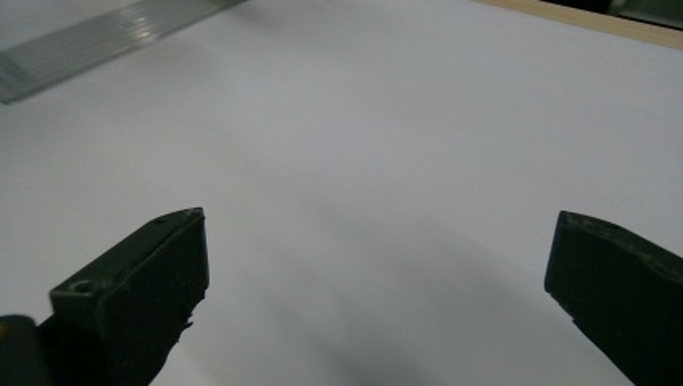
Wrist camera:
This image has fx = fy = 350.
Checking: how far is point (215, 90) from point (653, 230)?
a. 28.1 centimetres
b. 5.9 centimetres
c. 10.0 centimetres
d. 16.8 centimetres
a.
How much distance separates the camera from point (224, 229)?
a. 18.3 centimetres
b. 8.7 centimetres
a.
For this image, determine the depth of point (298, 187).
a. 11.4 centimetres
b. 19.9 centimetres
b.
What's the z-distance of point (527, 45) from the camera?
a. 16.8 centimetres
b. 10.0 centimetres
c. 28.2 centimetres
c.
